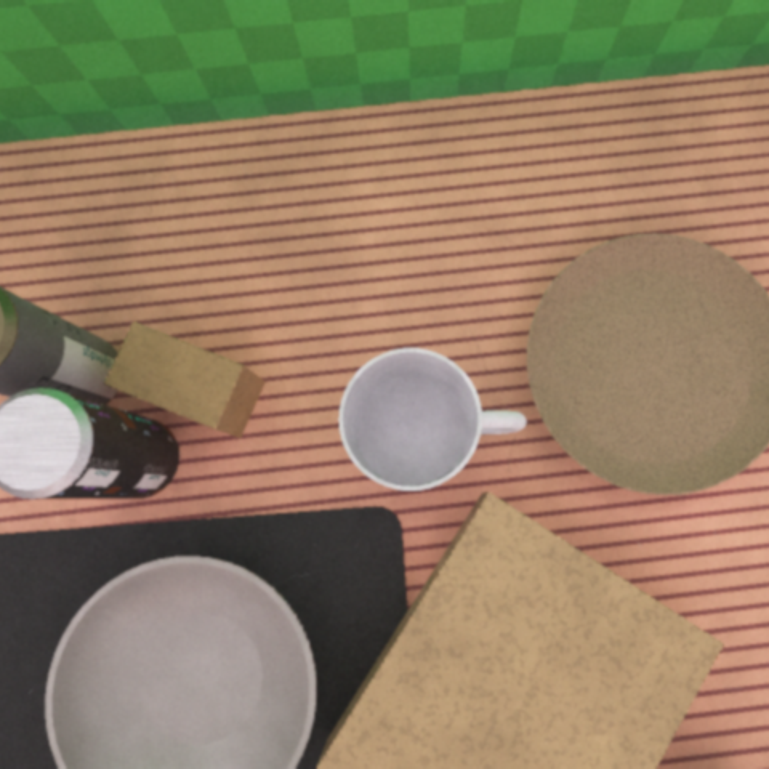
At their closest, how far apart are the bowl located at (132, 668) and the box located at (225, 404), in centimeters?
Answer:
7.4
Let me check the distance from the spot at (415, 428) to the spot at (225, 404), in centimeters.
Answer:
12.3
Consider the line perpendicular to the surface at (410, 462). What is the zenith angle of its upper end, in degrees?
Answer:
0
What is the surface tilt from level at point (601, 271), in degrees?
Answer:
29
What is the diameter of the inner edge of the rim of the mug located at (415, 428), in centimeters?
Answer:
7.7
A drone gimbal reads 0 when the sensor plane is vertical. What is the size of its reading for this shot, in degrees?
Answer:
80
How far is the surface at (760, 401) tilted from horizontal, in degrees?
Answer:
31
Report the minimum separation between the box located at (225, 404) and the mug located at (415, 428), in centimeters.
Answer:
6.3
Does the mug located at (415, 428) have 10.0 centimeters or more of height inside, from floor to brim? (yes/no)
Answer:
No.
